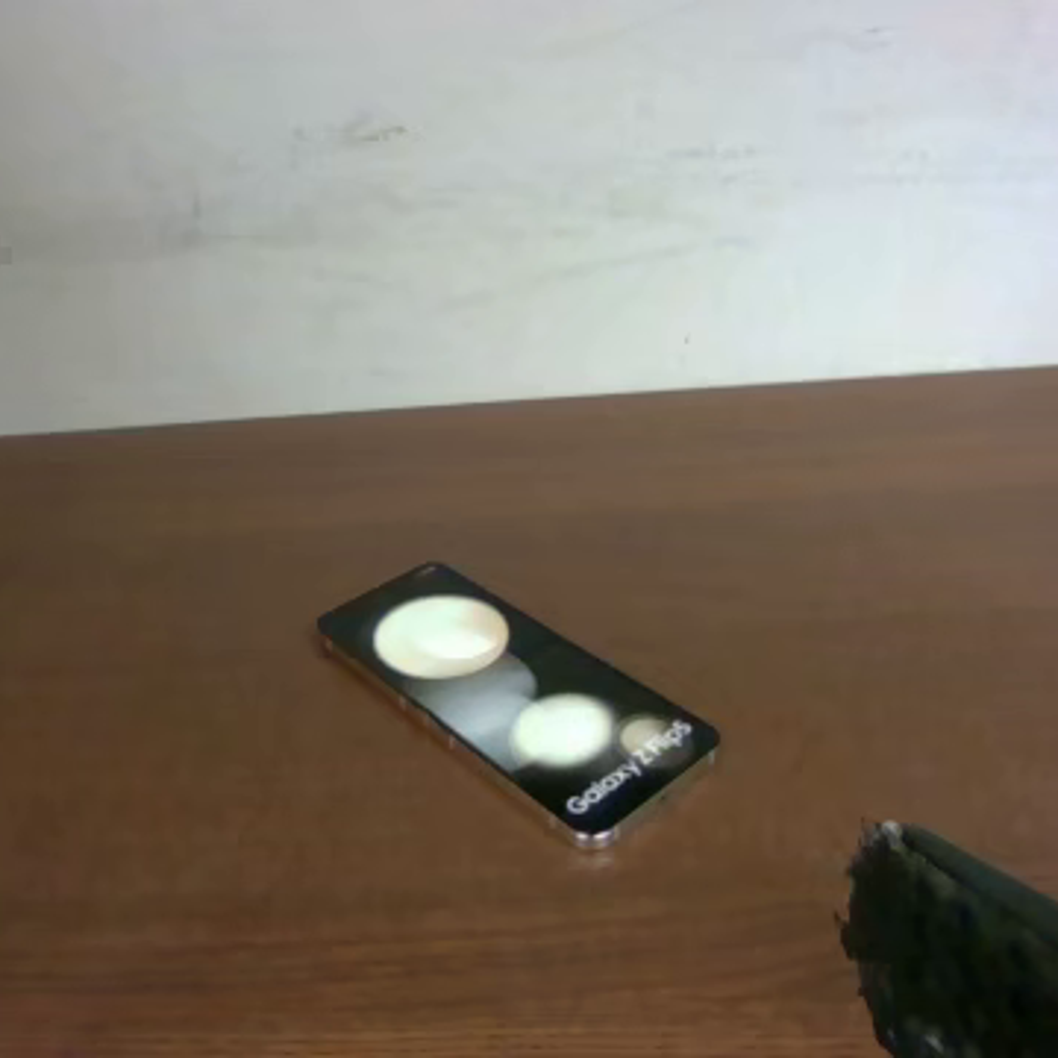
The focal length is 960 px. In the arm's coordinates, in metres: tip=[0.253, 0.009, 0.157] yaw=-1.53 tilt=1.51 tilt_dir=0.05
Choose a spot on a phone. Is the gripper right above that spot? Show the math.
Phone: pixel (565, 730)
Where the gripper would land: below the picture
Offset right in the picture: about 0.034 m
Offset up in the picture: about 0.200 m
Picture right, in the arm's axes = (cos(yaw), sin(yaw)) = (cos(-1.53), sin(-1.53)) = (0.041, -0.999)
Picture up, in the arm's axes = (-sin(yaw), cos(yaw)) = (0.999, 0.041)
Move = offset right * picture right + offset up * picture up = 0.034 * (0.041, -0.999) + 0.200 * (0.999, 0.041) = (0.201, -0.026) m
New position = tip + move = (0.253, 0.009) + (0.201, -0.026) = (0.454, -0.017) m
Distance to move = sqrt(0.201^2 + (-0.026)^2) = 0.203 m
Lined up (within 0.02 m)? 0.203 >= 0.02, so no
